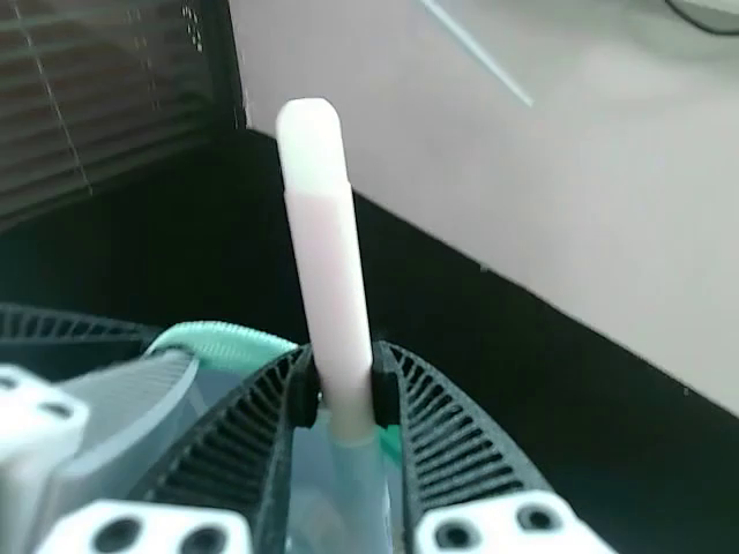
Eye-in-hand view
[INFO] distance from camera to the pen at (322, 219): 112 mm
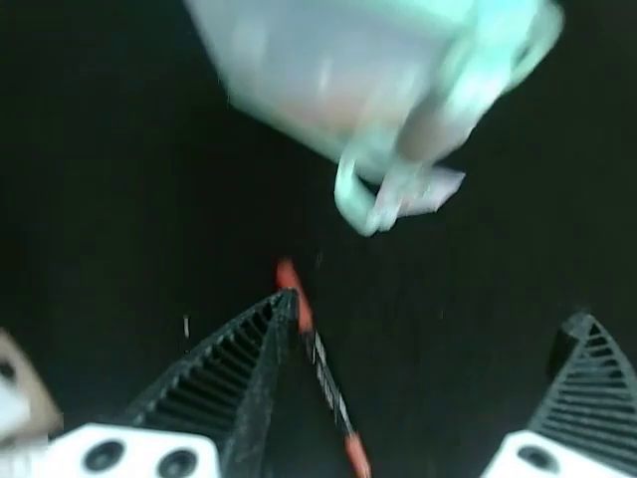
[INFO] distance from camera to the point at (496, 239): 314 mm
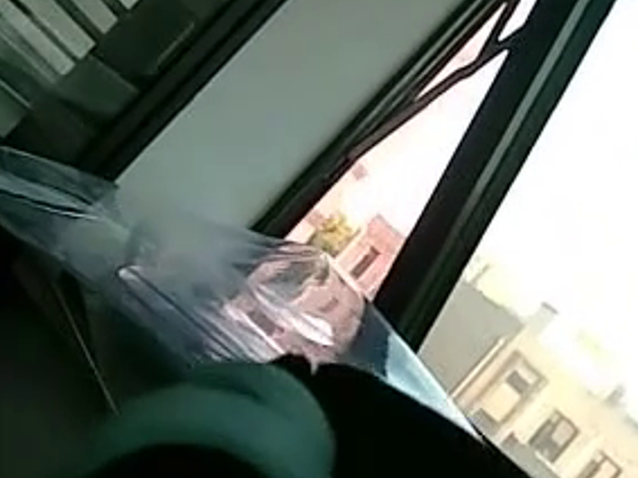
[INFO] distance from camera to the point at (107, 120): 657 mm
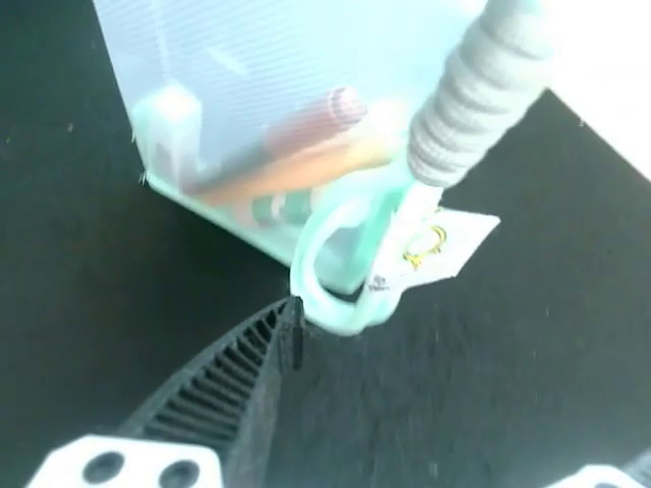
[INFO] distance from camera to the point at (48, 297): 202 mm
